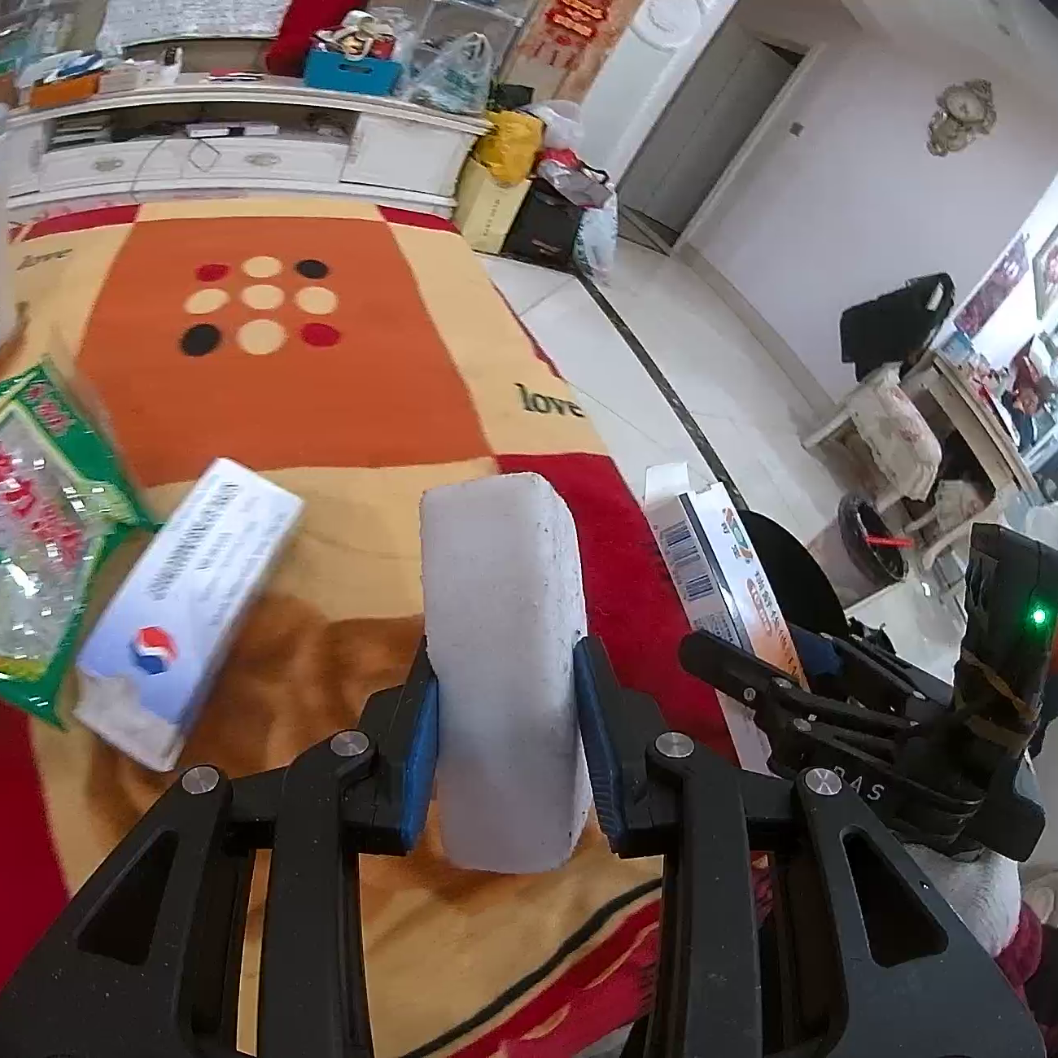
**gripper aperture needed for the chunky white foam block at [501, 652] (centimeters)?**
2.5 centimeters.

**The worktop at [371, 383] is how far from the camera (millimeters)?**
286 millimeters.

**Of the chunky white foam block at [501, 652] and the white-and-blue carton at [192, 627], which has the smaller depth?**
The chunky white foam block.

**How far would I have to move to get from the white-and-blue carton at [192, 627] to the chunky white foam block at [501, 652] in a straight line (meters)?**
0.130 meters.

